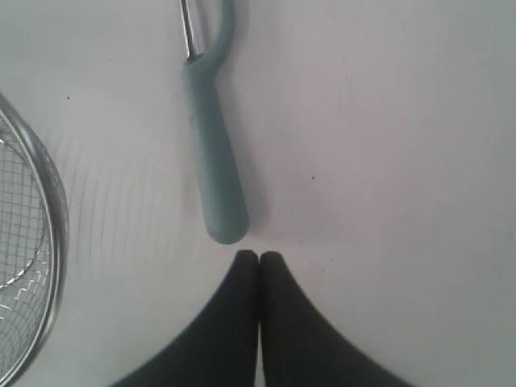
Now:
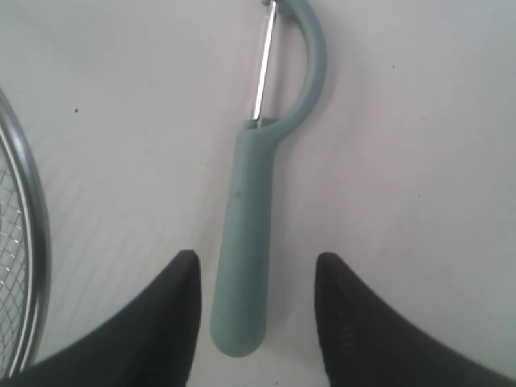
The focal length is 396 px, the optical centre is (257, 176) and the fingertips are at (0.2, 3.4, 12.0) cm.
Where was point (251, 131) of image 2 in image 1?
[189, 66]
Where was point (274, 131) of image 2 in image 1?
[207, 60]
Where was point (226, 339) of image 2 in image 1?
[219, 231]
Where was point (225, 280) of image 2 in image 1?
[204, 187]
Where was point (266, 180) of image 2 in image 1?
[212, 101]
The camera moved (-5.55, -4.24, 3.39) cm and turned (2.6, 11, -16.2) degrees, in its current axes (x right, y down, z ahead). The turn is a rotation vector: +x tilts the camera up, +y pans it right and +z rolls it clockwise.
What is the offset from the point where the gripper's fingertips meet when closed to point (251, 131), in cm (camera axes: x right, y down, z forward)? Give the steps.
Match in image 1: (189, 66)
Lens distortion: small
Without the rotation = (189, 66) rotated by (-2.6, -11, 16.2) degrees = (142, 55)
Disparity in x = 142 − 251 = -109 px
Pixels from centre = 142 − 257 = -115 px
Depth = (focal length × move right − pixels from centre × move ahead) / disparity = (396 × (-5.55) − (-115) × 3.39) / (-109) = (-2197.8 − (-389.85)) / (-109) = -1807.95 / (-109) = 16.6 cm
Right of the camera = (x − centre x) × depth / focal length = (251 − 257) × 16.6 / 396 = -0.3 cm
Down from the camera = (y − centre y) × depth / focal length = (131 − 176) × 16.6 / 396 = -1.9 cm
Offset = (right, down, depth) − fingertips = (-0.3, -1.9, 16.6) − (0.2, 3.4, 12.0) = (-0.5, -5.3, 4.6) cm
Between the fingers? no
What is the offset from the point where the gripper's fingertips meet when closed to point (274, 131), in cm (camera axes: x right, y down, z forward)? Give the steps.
Match in image 1: (207, 60)
Lens distortion: small
Without the rotation = (207, 60) rotated by (-2.6, -11, 16.2) degrees = (162, 55)
Disparity in x = 162 − 274 = -112 px
Pixels from centre = 162 − 257 = -95 px
Depth = (focal length × move right − pixels from centre × move ahead) / disparity = (396 × (-5.55) − (-95) × 3.39) / (-112) = (-2197.8 − (-322.05)) / (-112) = -1875.75 / (-112) = 16.7 cm
Right of the camera = (x − centre x) × depth / focal length = (274 − 257) × 16.7 / 396 = 0.7 cm
Down from the camera = (y − centre y) × depth / focal length = (131 − 176) × 16.7 / 396 = -1.9 cm
Offset = (right, down, depth) − fingertips = (0.7, -1.9, 16.7) − (0.2, 3.4, 12.0) = (0.5, -5.3, 4.7) cm
Between the fingers? no
